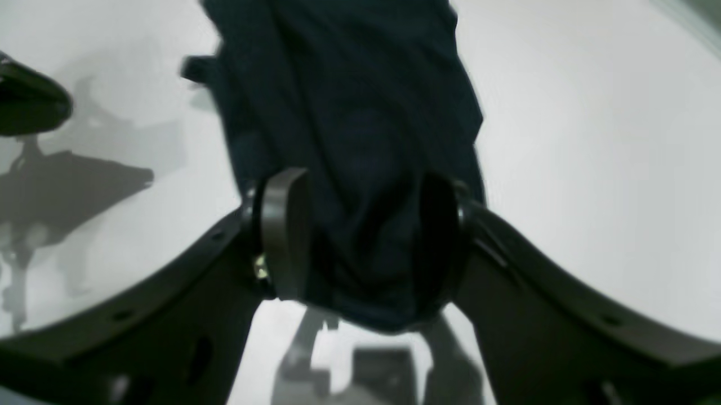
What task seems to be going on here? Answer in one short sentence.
A robot seems to be handling or folding a piece of fabric.
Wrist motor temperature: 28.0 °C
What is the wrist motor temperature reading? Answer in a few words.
28.0 °C
How far does the t-shirt @ (348,84) lie from the point of view of this shot? I need it in cm. Use a full sentence.
The estimated depth of the t-shirt @ (348,84) from the camera is 20.4 centimeters.
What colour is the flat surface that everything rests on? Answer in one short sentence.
The surface is white or very light grey.
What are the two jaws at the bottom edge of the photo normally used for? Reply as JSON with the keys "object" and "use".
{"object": "gripper jaws", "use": "grasping and holding things"}
